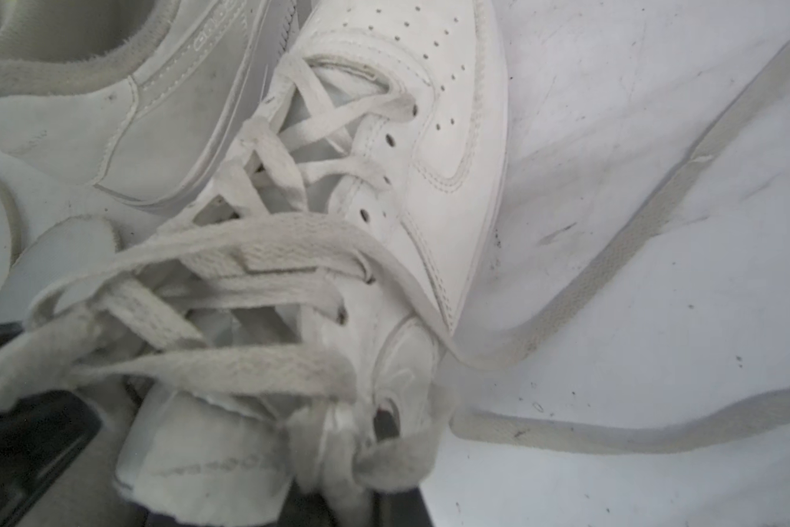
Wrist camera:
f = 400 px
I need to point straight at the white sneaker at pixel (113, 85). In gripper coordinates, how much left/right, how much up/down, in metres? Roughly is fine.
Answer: Shift 0.08 metres left and 0.06 metres up.
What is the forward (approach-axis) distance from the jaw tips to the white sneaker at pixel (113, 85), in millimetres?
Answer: Still 67 millimetres.
